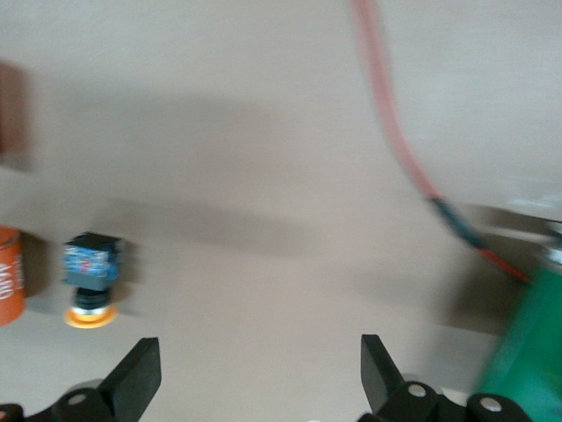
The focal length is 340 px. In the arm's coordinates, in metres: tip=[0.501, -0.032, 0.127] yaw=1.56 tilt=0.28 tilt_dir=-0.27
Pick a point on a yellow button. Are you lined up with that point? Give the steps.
Yellow button: at (90, 287)
Going straight down, the gripper lands at: (282, 231)
Gap right in the image ≈ -0.166 m
Gap up in the image ≈ -0.042 m
Image right, in the arm's axes = (cos(yaw), sin(yaw)) = (cos(1.56), sin(1.56)) = (0.011, 1.000)
Image up, in the arm's axes = (-sin(yaw), cos(yaw)) = (-1.000, 0.011)
Move = gap right × image right + gap up × image up = -0.166 × (0.011, 1.000) + (-0.042) × (-1.000, 0.011) = (0.040, -0.166) m
New position = tip + move = (0.501, -0.032) + (0.040, -0.166) = (0.541, -0.198) m
Length of the move = √(0.040² + (-0.166)²) = 0.171 m
Lined up (within 0.02 m)? 0.171 ≥ 0.02, so no
